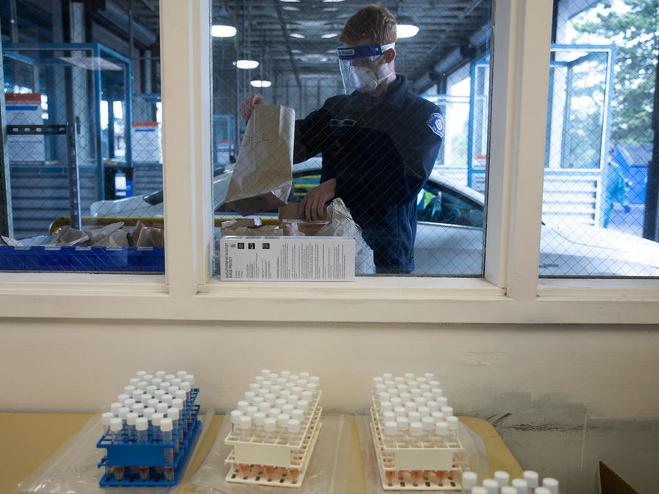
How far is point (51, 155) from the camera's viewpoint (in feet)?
10.5

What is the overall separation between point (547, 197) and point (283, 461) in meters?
0.98

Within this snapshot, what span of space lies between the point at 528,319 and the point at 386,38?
865mm

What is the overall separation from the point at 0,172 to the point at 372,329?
1866 millimetres

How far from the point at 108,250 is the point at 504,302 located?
105 centimetres

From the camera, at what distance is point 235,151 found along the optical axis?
56.4 inches

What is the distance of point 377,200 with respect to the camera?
1.51 m

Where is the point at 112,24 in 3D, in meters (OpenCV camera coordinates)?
(-2.56, -2.63, 5.75)

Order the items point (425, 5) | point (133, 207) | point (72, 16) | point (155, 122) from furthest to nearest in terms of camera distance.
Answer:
point (72, 16), point (155, 122), point (133, 207), point (425, 5)

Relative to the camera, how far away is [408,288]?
4.02 feet

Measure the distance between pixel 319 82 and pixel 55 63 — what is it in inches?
112

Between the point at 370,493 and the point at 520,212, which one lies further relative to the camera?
the point at 520,212

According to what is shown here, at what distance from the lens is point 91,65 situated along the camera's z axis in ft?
11.4

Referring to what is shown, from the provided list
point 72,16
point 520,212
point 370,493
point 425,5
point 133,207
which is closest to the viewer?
point 370,493

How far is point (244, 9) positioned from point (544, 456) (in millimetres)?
1477

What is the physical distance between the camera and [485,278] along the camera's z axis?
132cm

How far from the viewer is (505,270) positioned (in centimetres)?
123

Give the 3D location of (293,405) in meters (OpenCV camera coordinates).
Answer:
(-0.07, 0.30, 0.94)

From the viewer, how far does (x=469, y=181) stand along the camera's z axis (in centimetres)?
145

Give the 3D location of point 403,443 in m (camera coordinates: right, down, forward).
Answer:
(0.13, 0.36, 0.90)

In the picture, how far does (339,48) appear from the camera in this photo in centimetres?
147

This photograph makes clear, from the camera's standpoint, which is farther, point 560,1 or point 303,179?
point 303,179

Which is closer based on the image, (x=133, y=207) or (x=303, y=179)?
(x=303, y=179)
